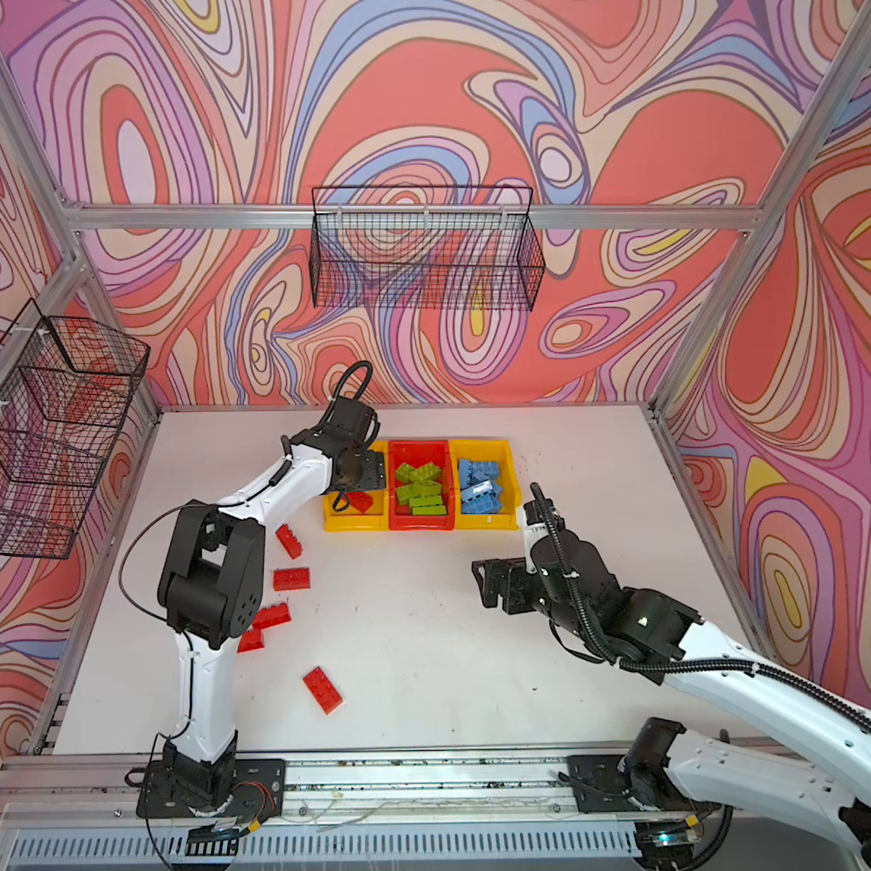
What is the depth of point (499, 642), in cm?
89.0
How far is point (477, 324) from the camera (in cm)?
113.3
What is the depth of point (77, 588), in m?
0.98
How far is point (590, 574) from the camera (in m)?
0.56
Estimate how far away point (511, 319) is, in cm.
113.1
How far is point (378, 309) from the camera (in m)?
1.11
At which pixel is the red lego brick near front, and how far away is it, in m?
(328, 698), 0.813 m
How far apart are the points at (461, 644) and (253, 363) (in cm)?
74.3
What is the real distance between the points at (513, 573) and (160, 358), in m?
0.90
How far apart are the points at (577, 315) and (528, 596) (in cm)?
67.4
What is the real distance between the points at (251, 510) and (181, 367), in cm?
75.6
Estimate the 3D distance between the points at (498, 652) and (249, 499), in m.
0.52
